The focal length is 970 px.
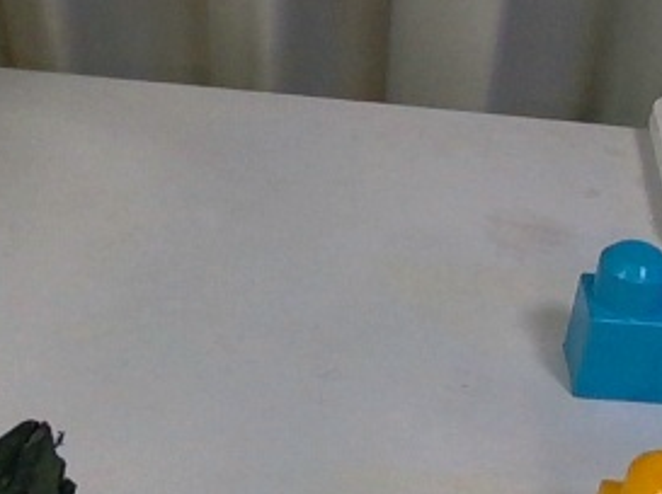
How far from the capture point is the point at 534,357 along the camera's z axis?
0.397 meters

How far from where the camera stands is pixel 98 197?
0.496 metres

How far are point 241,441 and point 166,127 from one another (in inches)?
10.44

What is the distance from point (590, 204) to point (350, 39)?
0.243 metres

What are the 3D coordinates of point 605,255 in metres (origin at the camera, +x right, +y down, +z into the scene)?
(0.103, 0.003, 0.361)

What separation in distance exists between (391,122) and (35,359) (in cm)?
27.8

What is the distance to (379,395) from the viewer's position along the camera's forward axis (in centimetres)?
37.5

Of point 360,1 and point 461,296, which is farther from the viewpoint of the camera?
point 360,1

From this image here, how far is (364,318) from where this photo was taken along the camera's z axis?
0.417m

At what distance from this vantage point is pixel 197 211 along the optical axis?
488 mm

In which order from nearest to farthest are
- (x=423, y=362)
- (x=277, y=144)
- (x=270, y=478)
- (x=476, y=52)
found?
(x=270, y=478) < (x=423, y=362) < (x=277, y=144) < (x=476, y=52)

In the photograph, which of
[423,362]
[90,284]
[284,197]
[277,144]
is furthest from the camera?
[277,144]

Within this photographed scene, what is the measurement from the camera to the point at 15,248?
1.492 ft

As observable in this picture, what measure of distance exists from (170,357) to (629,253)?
184 mm

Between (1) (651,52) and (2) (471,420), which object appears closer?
(2) (471,420)

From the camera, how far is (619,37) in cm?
65.3

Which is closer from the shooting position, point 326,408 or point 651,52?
point 326,408

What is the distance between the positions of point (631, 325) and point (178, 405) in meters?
0.173

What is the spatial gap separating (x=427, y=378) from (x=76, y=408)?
136 millimetres

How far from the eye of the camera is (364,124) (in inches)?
22.89

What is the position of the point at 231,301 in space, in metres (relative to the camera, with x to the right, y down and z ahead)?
(-0.043, 0.024, 0.425)

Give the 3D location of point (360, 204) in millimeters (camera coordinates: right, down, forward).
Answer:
(15, -22, 500)

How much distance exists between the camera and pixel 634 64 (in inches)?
25.67
